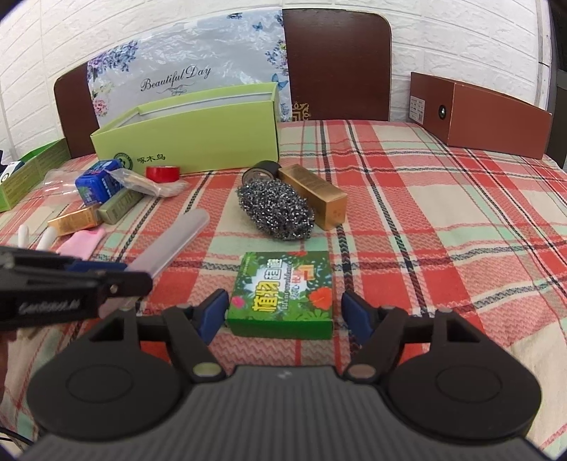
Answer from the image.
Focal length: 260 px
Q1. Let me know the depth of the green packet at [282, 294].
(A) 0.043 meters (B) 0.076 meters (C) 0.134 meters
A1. C

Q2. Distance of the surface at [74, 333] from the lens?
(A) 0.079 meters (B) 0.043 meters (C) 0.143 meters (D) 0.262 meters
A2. C

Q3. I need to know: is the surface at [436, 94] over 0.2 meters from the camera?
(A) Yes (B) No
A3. A

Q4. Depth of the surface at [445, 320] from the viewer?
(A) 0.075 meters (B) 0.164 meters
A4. A

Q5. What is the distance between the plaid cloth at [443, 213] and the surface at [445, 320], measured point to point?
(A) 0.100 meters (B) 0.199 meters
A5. B

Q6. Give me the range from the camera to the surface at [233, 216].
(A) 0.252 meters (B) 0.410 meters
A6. A

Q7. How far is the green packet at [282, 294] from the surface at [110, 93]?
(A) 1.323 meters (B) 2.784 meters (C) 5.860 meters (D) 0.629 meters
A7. D

